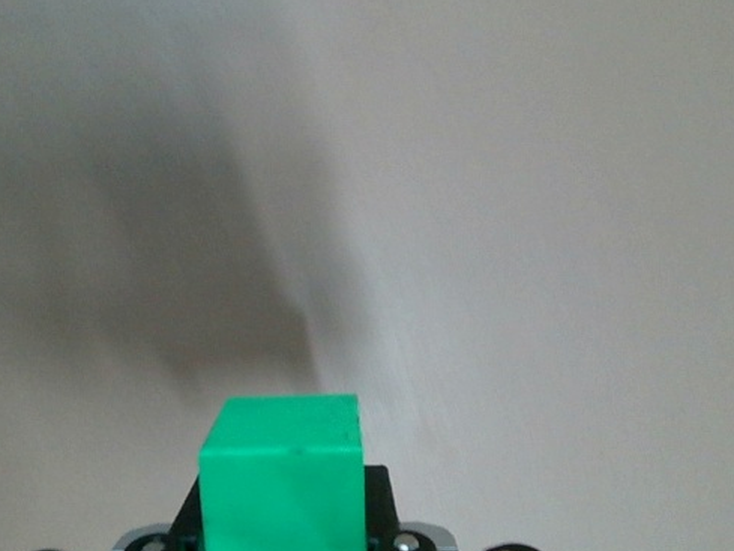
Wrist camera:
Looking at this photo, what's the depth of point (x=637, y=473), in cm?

23.5

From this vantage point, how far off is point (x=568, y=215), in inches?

8.8

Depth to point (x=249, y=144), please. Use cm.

20.1

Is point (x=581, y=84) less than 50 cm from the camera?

yes

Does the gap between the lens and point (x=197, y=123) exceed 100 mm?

yes

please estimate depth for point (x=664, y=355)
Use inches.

9.2

